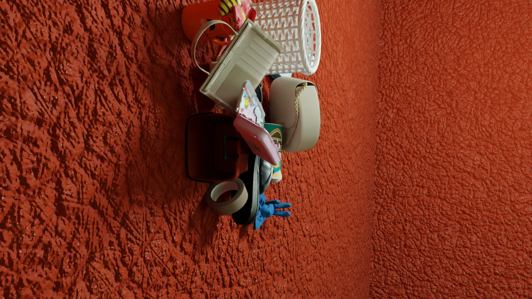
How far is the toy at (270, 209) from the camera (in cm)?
110.5
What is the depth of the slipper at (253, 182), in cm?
95.0
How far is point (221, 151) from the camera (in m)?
0.736
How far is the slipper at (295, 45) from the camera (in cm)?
117.9
